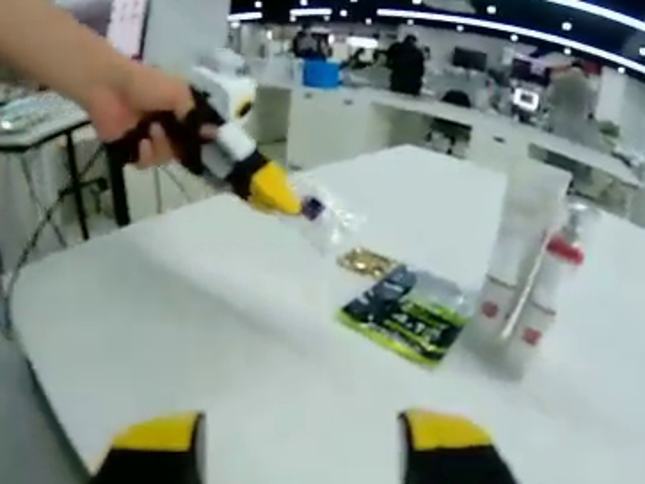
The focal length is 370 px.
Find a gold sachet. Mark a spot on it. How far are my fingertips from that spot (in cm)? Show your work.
Where the fingertips would meet: at (334, 402), depth ≈ 12.8 cm
Gold sachet: at (363, 260), depth ≈ 47.2 cm
Ahead = object depth - fingertip depth = 47.2 - 12.8 = 34.4 cm
Right of the fingertips ≈ 6.5 cm
Down from the fingertips ≈ -4.2 cm
Total distance = √(ahead² + right² + down²) = √(34.4² + 6.5² + (-4.2)²) = 35.3 cm
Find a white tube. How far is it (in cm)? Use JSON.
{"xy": [516, 250], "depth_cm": 28.2}
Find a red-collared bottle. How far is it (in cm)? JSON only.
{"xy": [549, 282], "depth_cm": 25.8}
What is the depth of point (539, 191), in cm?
26.6
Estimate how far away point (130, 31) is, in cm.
49.4
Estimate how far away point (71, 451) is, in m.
0.203
